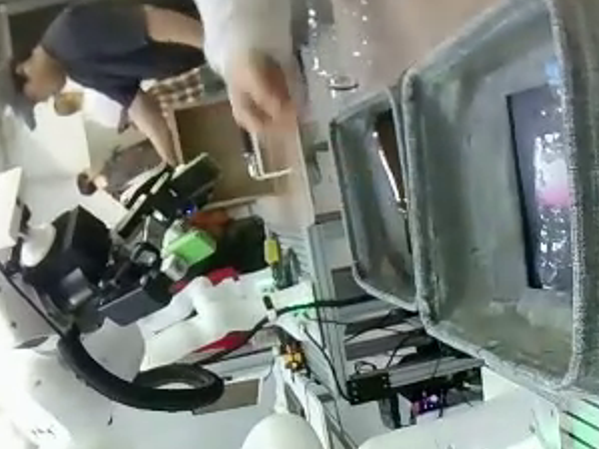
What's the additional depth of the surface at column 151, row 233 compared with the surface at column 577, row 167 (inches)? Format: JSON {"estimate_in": 10.1}
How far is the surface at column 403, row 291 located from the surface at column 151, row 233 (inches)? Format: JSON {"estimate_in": 12.6}
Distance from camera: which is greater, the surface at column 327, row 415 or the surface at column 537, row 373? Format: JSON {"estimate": "surface at column 327, row 415"}
